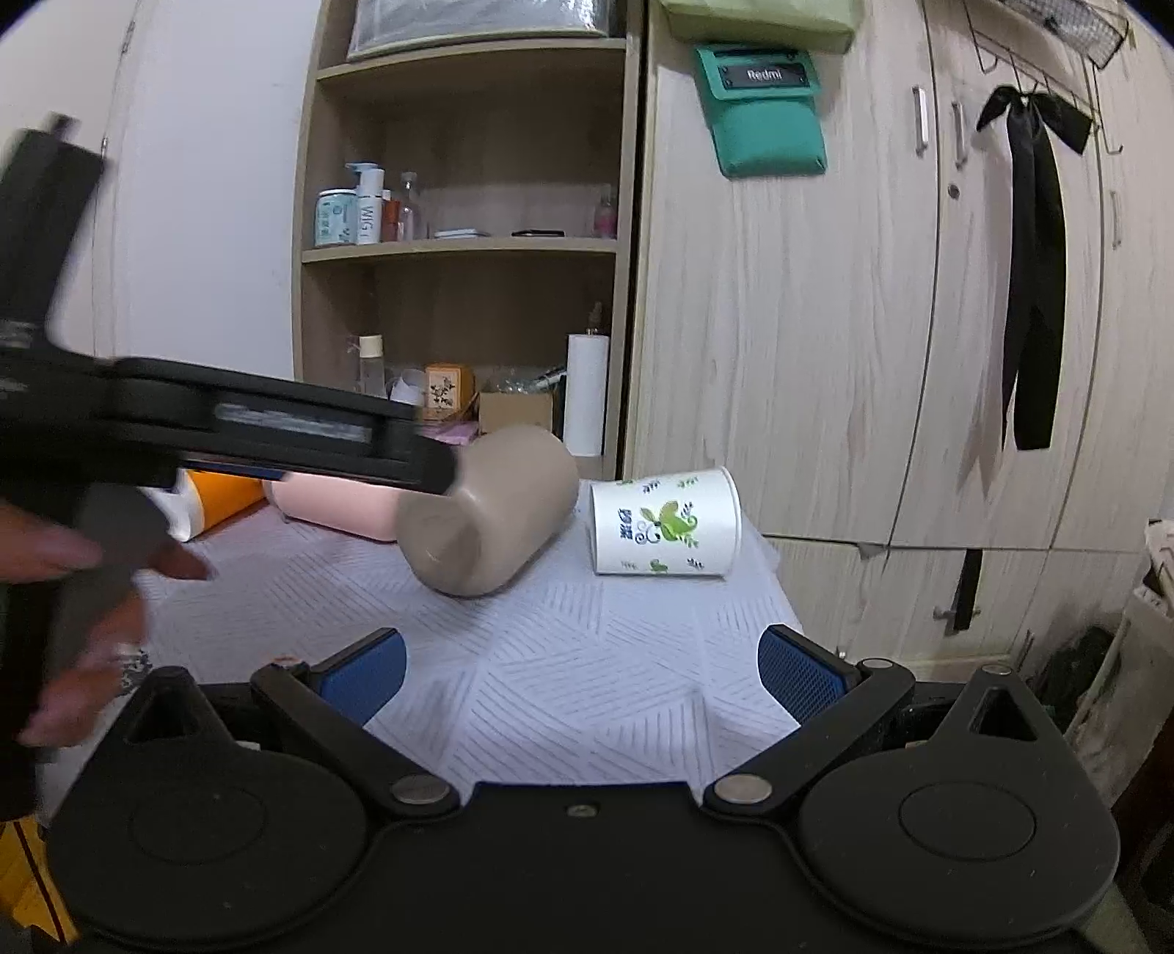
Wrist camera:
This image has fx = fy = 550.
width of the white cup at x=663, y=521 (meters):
0.061
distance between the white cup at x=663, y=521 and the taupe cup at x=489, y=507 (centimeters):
10.0
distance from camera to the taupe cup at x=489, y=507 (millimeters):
278
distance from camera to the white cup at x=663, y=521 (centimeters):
31.0
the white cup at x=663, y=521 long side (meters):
0.087
